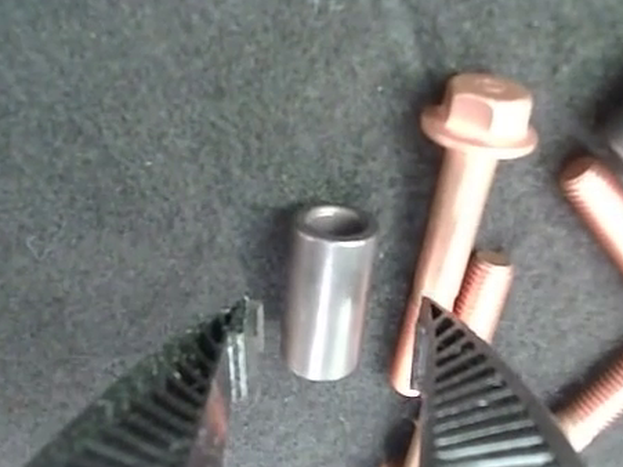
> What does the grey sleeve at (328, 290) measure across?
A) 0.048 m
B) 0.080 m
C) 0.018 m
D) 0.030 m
C
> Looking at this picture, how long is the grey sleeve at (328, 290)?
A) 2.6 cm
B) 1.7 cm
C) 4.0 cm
C
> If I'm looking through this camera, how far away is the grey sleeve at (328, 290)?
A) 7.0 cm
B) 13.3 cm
B
